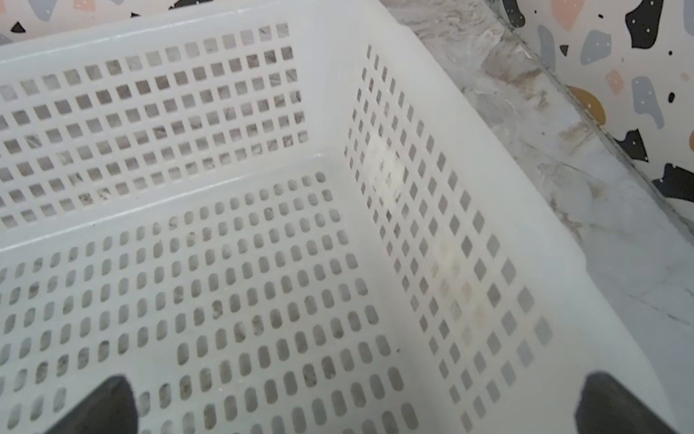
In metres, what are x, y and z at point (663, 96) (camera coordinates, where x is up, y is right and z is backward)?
(0.080, 0.225, -0.308)

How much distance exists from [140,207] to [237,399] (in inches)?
4.86

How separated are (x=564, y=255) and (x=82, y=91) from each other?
240 millimetres

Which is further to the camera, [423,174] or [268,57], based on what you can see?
[268,57]

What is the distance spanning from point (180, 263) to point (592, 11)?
1.165 ft

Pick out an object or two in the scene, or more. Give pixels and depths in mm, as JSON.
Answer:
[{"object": "empty white basket", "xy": [423, 66], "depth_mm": 200}]

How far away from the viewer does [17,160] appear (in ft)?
0.816

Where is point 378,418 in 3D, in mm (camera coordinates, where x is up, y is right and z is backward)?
(-81, 14, -218)

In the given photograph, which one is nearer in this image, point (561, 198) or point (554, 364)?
point (554, 364)

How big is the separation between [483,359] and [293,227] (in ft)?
0.444

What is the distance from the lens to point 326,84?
265 millimetres

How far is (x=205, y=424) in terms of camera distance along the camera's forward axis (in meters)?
0.223

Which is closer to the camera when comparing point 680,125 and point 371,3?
point 371,3

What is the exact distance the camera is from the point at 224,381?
23.3 cm

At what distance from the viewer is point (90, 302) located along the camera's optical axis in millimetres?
262

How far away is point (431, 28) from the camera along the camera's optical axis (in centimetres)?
39.5

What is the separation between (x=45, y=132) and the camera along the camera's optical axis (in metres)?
0.244

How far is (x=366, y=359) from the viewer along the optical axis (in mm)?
233
